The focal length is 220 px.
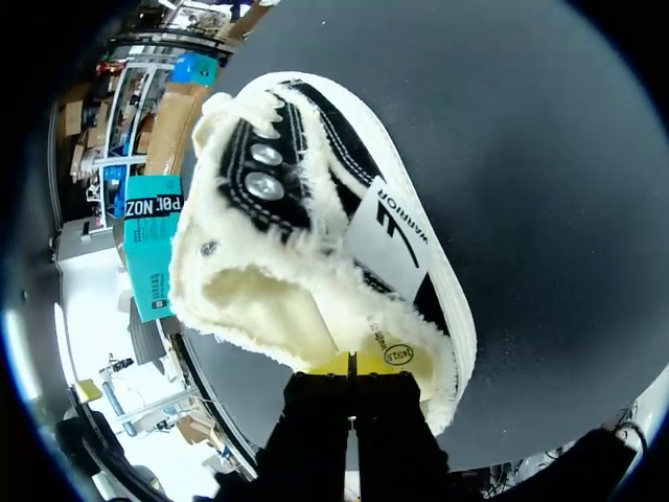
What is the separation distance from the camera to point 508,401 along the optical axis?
0.307 ft

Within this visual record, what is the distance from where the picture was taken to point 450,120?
0.09 meters

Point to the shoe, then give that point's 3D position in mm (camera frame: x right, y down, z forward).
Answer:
(303,209), at (-12, -15, 55)

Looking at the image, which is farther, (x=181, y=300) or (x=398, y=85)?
(x=398, y=85)

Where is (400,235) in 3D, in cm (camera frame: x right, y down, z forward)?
(1.8, -1.0, 7.2)

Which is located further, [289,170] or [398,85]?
[398,85]

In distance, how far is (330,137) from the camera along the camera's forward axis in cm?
8.5

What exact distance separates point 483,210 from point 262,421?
44.2 cm

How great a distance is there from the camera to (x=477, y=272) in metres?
0.10

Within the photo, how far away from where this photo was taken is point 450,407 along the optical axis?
78 mm

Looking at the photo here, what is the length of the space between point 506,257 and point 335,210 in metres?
0.09

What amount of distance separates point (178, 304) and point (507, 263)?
0.16 metres

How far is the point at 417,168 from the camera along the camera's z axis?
110 mm

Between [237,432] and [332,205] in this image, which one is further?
[237,432]

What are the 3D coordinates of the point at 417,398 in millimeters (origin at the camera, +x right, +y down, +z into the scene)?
(26, 49, 68)

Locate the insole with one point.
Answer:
[392,354]

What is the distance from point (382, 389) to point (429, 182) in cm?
10.4

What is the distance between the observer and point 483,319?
0.336 feet

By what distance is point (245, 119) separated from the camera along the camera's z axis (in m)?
0.06
